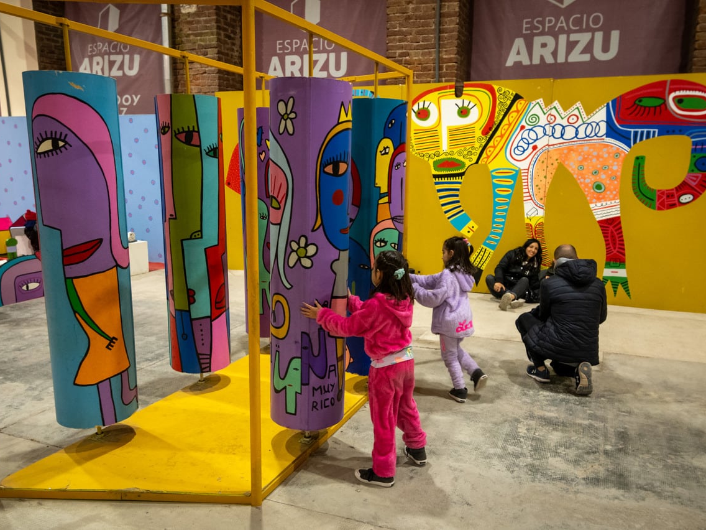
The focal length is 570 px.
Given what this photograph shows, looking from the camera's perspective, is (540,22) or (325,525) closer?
(325,525)

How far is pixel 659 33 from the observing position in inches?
350

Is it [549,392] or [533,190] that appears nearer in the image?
[549,392]

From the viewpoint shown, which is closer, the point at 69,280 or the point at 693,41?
the point at 69,280

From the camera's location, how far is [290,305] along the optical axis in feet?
11.3

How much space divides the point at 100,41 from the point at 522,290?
989 cm

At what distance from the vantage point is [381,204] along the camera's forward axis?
4432 millimetres

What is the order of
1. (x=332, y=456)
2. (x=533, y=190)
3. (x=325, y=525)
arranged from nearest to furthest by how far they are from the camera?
(x=325, y=525)
(x=332, y=456)
(x=533, y=190)

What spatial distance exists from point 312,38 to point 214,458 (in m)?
2.69

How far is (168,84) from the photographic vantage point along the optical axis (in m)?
11.2

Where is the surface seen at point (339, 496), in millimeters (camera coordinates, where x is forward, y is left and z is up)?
(3329, 82, -1341)

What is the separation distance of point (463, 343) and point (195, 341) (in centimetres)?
298

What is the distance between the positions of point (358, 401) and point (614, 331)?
365 cm

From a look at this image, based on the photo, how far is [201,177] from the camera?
14.1ft

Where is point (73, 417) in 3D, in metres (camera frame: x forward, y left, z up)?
(3.55, 1.75, -0.95)

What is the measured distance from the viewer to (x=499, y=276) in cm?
812

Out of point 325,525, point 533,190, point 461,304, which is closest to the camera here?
point 325,525

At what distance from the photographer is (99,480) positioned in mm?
3367

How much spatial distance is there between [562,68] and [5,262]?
28.9ft

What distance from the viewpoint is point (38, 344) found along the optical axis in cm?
593

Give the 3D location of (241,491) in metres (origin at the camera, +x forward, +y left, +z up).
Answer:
(3.29, 0.64, -1.30)

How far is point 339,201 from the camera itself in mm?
3478

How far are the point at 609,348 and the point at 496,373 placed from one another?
5.08 ft
